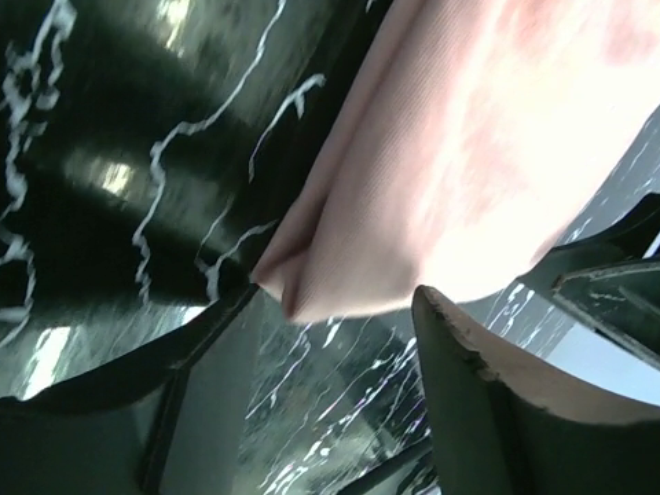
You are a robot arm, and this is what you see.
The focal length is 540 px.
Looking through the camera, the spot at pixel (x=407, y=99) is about 114 mm away.
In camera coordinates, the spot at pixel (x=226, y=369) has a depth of 115 mm.
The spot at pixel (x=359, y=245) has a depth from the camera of 129 mm.
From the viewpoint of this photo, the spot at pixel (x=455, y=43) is 111 mm away.
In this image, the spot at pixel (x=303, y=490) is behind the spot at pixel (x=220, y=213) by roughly 201 mm.
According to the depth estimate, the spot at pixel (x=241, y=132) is 112 mm from the camera.
